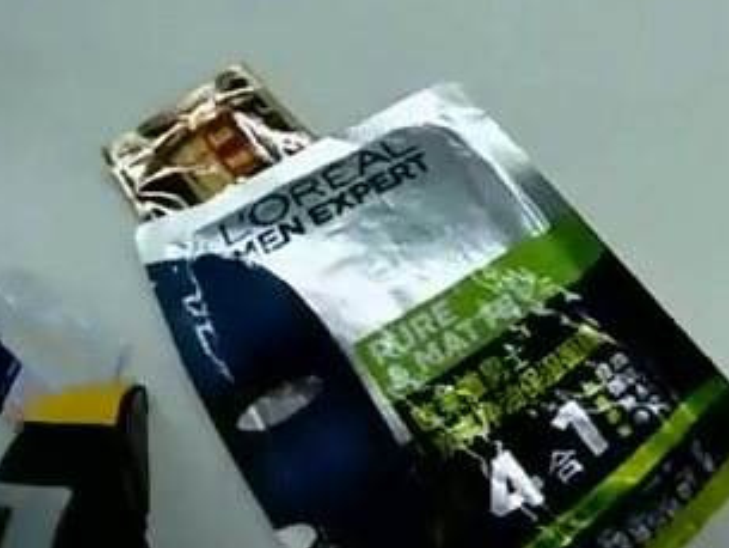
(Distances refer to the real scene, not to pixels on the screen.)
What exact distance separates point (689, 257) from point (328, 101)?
5.37 inches

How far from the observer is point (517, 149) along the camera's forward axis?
158 mm

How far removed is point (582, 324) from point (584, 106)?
3.39 inches

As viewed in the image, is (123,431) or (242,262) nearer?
(123,431)

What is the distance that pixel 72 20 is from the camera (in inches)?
8.80

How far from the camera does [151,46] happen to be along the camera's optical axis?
0.203 m

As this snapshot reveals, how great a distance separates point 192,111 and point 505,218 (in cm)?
12.1

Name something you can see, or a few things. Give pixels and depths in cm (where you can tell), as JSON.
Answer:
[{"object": "blue label", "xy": [34, 341]}, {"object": "smaller gold foil packet", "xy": [197, 139], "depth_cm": 17.1}, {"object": "white round table", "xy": [684, 22], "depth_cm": 18.1}]

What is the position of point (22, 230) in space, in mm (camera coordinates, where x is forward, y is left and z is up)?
(167, 137, 8)

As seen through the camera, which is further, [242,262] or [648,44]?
[648,44]

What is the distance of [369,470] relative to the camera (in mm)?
121

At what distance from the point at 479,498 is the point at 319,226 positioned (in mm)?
88

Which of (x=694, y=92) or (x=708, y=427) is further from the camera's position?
(x=694, y=92)

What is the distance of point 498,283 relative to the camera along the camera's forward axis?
0.137 metres

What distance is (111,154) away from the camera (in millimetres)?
176

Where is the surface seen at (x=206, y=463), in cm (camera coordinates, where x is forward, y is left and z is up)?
(12.9, 4.5, -5.3)

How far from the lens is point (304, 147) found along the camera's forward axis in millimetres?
166

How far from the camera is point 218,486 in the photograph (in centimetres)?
12.6
